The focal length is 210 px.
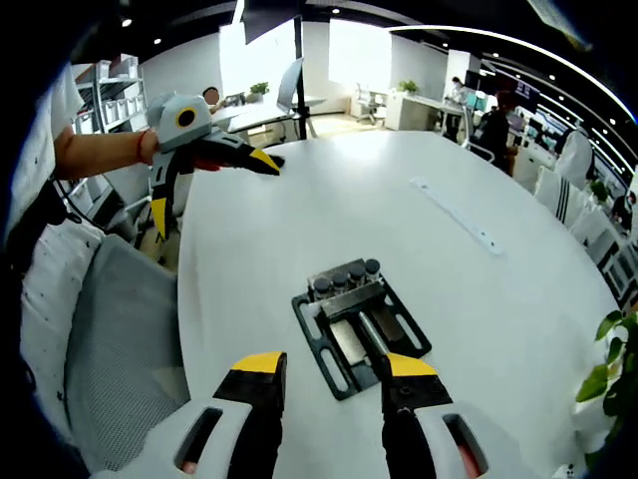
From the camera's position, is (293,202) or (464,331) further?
(293,202)

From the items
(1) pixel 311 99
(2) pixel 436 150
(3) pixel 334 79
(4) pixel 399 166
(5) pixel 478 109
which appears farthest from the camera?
(3) pixel 334 79

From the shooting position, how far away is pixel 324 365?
22.5cm

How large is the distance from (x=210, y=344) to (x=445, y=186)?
64.7cm

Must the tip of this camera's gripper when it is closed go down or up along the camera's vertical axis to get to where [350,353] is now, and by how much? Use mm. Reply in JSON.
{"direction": "down", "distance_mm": 46}

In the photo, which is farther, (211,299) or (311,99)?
(311,99)

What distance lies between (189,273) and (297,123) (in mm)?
905

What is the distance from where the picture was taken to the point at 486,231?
39.3 cm

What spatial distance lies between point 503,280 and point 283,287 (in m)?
0.400

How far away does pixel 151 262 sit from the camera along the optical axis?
272 mm

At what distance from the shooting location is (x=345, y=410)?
0.193 meters

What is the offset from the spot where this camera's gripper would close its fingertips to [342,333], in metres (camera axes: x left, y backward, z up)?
(-0.011, -0.105, -0.027)

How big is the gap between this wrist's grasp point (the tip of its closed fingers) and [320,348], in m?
0.126

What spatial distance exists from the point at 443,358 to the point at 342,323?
146 millimetres

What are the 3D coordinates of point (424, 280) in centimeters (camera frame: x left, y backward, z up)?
(-14.9, -31.1, -3.9)

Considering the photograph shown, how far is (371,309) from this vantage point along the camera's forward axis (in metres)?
0.243

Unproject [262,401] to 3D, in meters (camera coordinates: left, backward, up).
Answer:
(0.025, -0.062, -0.054)

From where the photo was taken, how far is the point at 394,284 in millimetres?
307

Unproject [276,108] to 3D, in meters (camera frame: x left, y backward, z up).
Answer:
(0.252, -0.811, 0.704)

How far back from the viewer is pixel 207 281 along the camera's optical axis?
0.311 m

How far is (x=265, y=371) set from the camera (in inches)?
3.22

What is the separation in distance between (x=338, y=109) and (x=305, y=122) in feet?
13.773

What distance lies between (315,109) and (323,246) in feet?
15.694

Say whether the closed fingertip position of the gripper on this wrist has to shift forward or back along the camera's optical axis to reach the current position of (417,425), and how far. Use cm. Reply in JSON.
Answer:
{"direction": "back", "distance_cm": 7.7}

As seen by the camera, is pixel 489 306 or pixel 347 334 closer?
pixel 347 334

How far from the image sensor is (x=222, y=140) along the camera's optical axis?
227 mm

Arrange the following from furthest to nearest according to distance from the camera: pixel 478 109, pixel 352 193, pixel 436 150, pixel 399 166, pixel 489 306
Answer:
pixel 478 109 > pixel 436 150 > pixel 399 166 > pixel 352 193 > pixel 489 306
